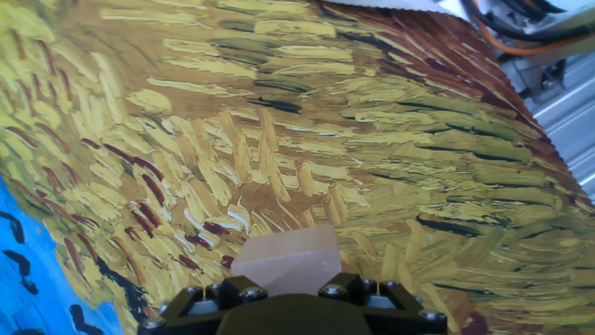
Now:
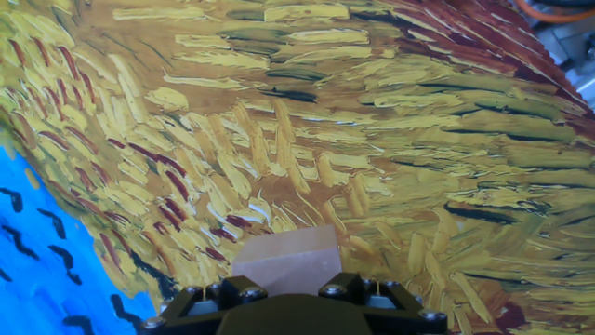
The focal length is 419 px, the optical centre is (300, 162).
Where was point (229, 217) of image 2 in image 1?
[206, 223]
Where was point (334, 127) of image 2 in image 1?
[316, 138]
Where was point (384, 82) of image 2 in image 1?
[365, 98]
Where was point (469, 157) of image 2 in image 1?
[440, 173]
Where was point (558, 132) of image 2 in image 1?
[517, 153]
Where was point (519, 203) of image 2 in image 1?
[483, 217]
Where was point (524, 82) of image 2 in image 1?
[489, 106]
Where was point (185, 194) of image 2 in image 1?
[161, 199]
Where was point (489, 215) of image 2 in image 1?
[456, 227]
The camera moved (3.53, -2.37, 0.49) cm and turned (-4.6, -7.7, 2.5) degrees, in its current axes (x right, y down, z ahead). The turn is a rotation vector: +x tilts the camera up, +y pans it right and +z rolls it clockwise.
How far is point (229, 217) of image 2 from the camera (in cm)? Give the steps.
Same point in image 1: (206, 223)
Lens distortion: small
Without the rotation = (206, 223) rotated by (4.6, 7.7, -2.5) degrees = (266, 191)
Disparity in x = 266 - 229 = 37 px
Pixels from centre = 266 - 300 = -34 px
Depth = (focal length · move right - pixels from centre · move ahead) / disparity = (419 · 3.53 - (-34) · 0.49) / 37 = (1479.07 - (-16.66)) / 37 = 1495.73 / 37 = 40.4 cm
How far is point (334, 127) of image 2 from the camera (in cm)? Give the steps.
Same point in image 1: (316, 138)
Lens distortion: small
Without the rotation = (316, 138) rotated by (4.6, 7.7, -2.5) degrees = (372, 101)
Disparity in x = 372 - 334 = 38 px
Pixels from centre = 372 - 300 = 72 px
Depth = (focal length · move right - pixels from centre · move ahead) / disparity = (419 · 3.53 - 72 · 0.49) / 38 = (1479.07 - 35.28) / 38 = 1443.79 / 38 = 38.0 cm
